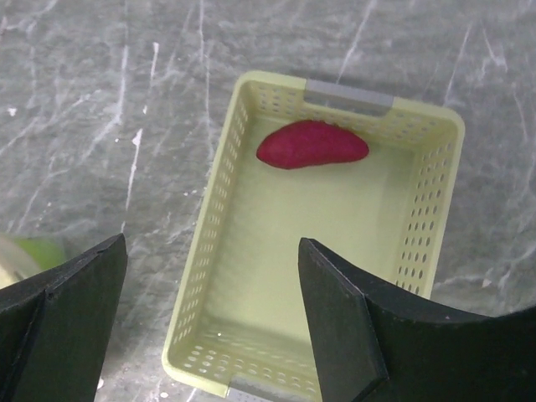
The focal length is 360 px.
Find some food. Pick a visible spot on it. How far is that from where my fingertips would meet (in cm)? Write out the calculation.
Where the fingertips would meet: pixel (212, 245), depth ≈ 14.9 cm
Food: pixel (310, 142), depth ≈ 36.8 cm
Ahead = object depth - fingertip depth = 36.8 - 14.9 = 21.9 cm
Right of the fingertips ≈ 9.0 cm
Down from the fingertips ≈ -7.6 cm
Straight-line distance = √(ahead² + right² + down²) = √(21.9² + 9.0² + (-7.6)²) = 24.9 cm
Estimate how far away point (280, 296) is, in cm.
39.7
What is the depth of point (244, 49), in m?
0.438
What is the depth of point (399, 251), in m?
0.378
